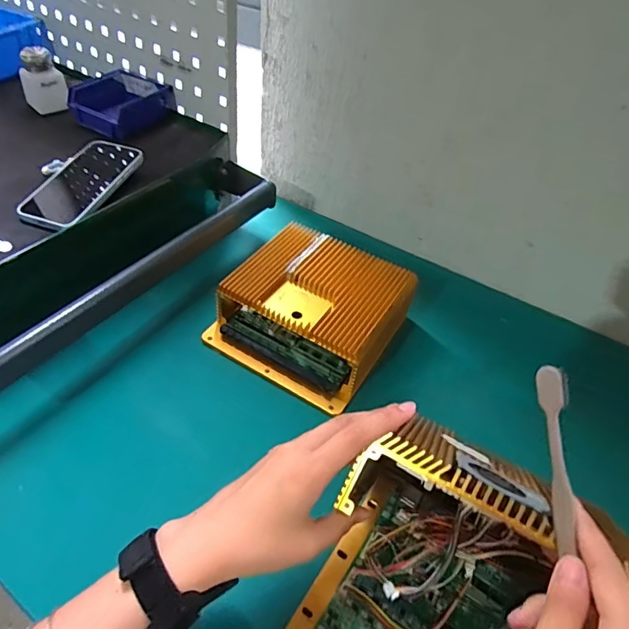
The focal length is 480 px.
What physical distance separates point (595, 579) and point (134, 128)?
2.213ft

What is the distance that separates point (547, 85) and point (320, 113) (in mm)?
281

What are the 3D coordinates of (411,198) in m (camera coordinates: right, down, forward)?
(0.130, -0.160, 0.663)

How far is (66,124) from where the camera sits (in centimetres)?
68.0

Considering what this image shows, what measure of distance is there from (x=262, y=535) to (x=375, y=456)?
0.09 metres

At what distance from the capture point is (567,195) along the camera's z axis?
0.56 meters

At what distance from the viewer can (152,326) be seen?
1.877ft

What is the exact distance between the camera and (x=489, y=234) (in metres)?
0.63

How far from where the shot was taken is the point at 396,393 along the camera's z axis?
0.54 m

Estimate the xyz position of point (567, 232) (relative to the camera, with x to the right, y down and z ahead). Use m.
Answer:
(0.294, -0.097, 0.582)

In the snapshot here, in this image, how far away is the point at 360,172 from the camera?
680 millimetres

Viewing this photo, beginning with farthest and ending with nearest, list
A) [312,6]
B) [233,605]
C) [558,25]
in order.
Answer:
[312,6] > [558,25] > [233,605]

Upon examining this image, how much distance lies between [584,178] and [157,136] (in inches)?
21.32

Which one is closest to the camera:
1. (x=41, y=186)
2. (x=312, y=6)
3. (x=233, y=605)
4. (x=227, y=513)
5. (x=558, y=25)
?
(x=227, y=513)

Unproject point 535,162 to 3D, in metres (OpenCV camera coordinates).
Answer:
(0.246, -0.171, 0.554)

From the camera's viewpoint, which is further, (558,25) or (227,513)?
(558,25)

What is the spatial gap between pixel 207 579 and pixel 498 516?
19.7 cm

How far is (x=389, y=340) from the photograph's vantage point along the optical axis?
1.906 ft

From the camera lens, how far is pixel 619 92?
48.2cm

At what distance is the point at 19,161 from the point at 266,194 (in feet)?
1.06

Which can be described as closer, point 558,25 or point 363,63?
point 558,25

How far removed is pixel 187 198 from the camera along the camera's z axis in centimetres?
67.9

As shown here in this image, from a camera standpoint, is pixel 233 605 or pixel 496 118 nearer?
pixel 233 605
